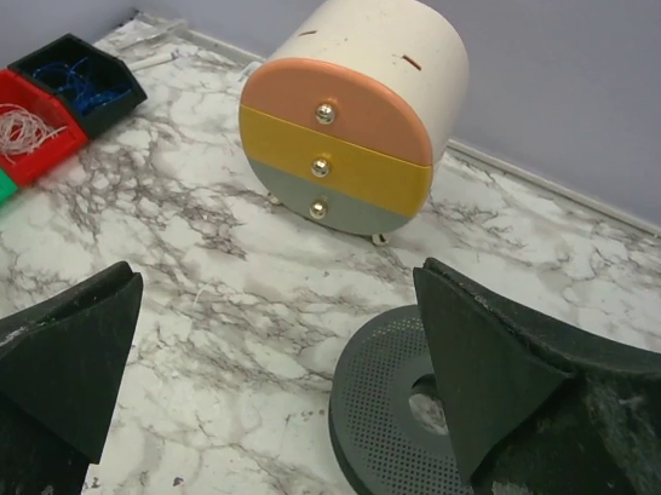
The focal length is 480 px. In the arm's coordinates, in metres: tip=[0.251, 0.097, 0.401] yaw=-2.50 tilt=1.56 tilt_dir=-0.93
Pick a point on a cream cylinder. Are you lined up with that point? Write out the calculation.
Cream cylinder: pixel (383, 35)
Spot straight below the gripper: (292, 489)
Error right in the image ≈ 0.096 m
Error up in the image ≈ 0.361 m
Image right, in the arm's axes = (cos(yaw), sin(yaw)) = (cos(-2.50), sin(-2.50)) = (-0.801, -0.598)
Image up, in the arm's axes = (-sin(yaw), cos(yaw)) = (0.598, -0.801)
Move = error right × image right + error up × image up = 0.096 × (-0.801, -0.598) + 0.361 × (0.598, -0.801) = (0.139, -0.347) m
Target = tip + move = (0.251, 0.097) + (0.139, -0.347) = (0.390, -0.250) m
Length of the move = √(0.139² + (-0.347)²) = 0.374 m
Lined up (within 0.02 m)? 0.374 ≥ 0.02, so no
